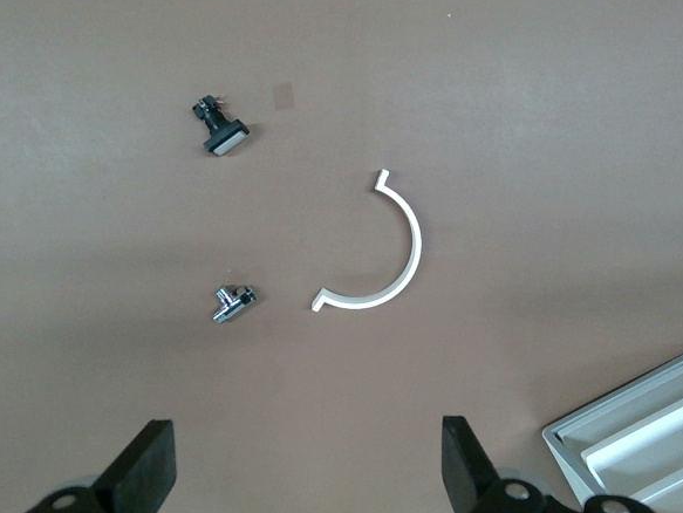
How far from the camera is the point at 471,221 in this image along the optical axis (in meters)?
0.578

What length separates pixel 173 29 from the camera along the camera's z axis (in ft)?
1.724

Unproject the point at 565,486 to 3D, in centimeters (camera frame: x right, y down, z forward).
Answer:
(32.3, 33.3, 65.2)

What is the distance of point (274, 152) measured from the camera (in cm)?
55.5

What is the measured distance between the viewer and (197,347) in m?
0.597

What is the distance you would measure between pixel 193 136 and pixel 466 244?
365 millimetres

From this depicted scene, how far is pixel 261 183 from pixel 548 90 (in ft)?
1.211

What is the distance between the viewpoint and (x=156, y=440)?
0.136 metres

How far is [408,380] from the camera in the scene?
61.5 cm

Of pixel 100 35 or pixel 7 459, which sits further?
pixel 7 459

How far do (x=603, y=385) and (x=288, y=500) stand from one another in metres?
0.471

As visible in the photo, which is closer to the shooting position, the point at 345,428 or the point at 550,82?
the point at 550,82

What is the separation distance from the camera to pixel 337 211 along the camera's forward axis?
0.570 metres

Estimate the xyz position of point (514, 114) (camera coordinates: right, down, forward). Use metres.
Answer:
(0.213, -0.175, 0.556)

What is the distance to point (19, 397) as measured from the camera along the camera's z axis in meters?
0.602

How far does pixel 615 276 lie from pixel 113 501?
0.641 m

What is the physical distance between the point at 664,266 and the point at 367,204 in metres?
0.403

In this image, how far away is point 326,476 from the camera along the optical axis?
2.094 feet

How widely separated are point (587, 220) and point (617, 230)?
0.043 meters

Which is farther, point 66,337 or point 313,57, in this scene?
point 66,337

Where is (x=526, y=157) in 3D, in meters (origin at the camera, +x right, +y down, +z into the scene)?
(0.231, -0.124, 0.566)
